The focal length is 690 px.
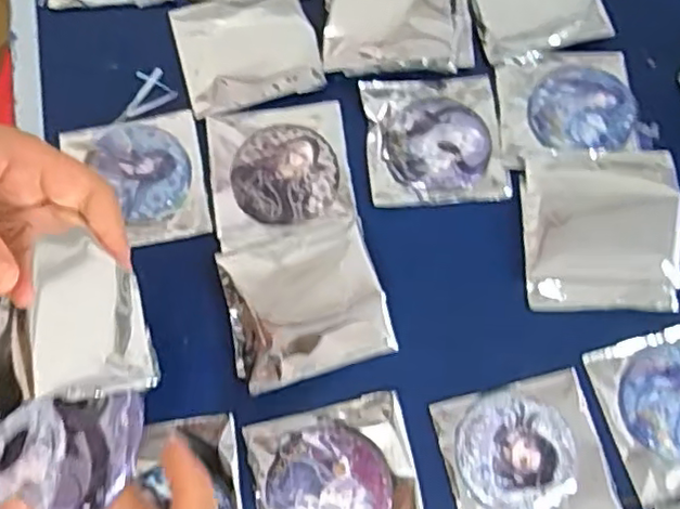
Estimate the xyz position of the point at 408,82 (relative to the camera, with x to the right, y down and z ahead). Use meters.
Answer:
(0.050, -0.125, 0.499)

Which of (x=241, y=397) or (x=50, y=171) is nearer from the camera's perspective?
(x=50, y=171)

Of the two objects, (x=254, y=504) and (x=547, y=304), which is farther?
(x=547, y=304)

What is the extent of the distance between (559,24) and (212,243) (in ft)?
1.00

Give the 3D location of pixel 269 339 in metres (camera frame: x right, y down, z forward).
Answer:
(-0.044, 0.053, 0.429)

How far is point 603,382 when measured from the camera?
17.08 inches

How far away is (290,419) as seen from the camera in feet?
1.40

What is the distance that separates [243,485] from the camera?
41.4 cm

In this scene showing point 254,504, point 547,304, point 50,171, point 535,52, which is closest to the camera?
point 50,171

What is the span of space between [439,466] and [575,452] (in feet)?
0.27

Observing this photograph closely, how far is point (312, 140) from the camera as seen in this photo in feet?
1.57

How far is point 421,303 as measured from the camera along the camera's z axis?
1.489ft

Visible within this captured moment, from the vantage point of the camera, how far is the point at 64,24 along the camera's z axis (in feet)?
1.69

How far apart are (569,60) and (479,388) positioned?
25.5cm

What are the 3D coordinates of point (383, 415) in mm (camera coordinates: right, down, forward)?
(27, 100, 427)

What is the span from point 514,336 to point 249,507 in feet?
0.65

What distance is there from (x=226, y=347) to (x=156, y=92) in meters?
0.20

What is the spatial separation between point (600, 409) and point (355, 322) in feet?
0.54

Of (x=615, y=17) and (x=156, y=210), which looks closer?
(x=156, y=210)

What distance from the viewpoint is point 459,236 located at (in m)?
0.47

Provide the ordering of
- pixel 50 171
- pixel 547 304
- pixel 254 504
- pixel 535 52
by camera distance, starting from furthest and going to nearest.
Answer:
pixel 535 52 > pixel 547 304 > pixel 254 504 > pixel 50 171

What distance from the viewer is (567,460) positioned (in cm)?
41.9

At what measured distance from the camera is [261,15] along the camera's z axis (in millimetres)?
522
